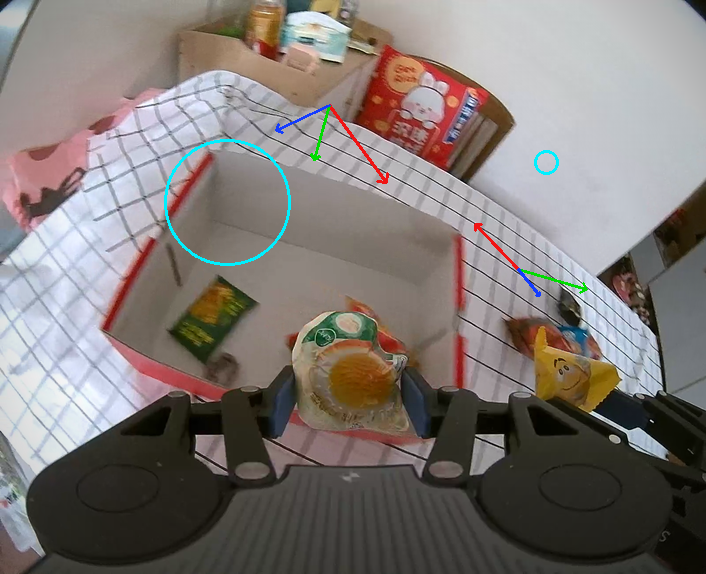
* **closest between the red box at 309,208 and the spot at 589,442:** the spot at 589,442
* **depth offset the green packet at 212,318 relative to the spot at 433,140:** -63.4 cm
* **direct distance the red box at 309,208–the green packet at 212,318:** 15.1 cm
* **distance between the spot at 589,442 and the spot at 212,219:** 39.4 cm
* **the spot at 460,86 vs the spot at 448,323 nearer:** the spot at 448,323
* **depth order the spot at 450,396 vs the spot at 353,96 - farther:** the spot at 353,96
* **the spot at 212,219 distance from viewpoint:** 36.1 cm
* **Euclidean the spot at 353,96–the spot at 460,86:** 34.4 cm
